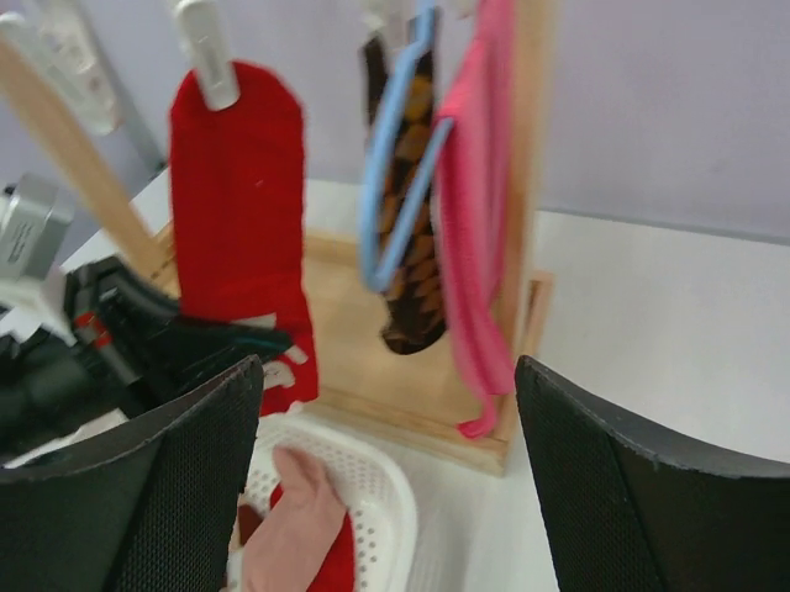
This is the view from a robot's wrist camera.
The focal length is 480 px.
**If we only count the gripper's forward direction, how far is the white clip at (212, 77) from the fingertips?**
133 millimeters

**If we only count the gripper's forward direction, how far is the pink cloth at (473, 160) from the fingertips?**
128 millimeters

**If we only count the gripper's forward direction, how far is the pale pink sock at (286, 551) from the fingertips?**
22 millimeters

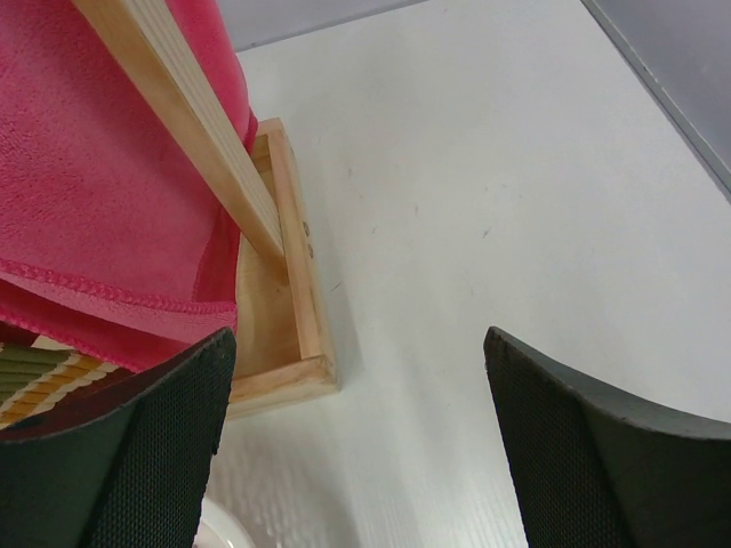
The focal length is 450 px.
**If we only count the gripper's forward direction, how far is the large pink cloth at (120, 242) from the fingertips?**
61 millimeters

